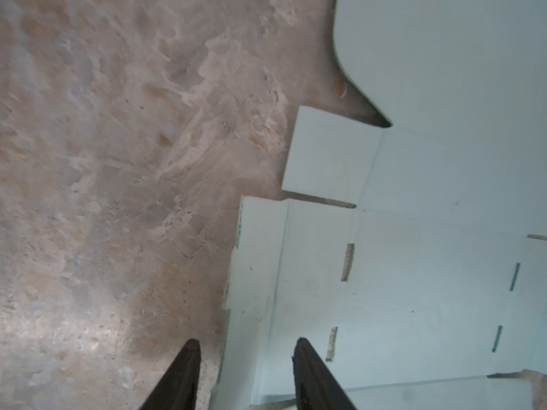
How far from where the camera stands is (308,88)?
0.12 m

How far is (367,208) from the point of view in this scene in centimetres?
13.3

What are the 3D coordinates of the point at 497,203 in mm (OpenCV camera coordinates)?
(142, 0, 171)

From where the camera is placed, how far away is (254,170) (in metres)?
0.11

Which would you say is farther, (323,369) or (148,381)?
(148,381)

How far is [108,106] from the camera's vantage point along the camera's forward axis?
0.273 ft

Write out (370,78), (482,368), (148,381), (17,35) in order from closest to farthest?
1. (17,35)
2. (148,381)
3. (370,78)
4. (482,368)

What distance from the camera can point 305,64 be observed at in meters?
0.11

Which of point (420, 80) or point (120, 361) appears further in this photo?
point (420, 80)

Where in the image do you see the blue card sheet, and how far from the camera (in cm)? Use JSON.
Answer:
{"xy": [424, 248], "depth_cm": 15.2}

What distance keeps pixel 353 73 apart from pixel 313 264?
91 millimetres

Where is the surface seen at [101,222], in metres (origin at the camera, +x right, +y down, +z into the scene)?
(-0.070, 0.006, 0.085)

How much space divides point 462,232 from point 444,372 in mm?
94

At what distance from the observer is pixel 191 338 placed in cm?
10.2

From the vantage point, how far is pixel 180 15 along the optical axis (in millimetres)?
91

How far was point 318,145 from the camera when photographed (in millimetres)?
118

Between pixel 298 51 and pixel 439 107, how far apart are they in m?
0.09
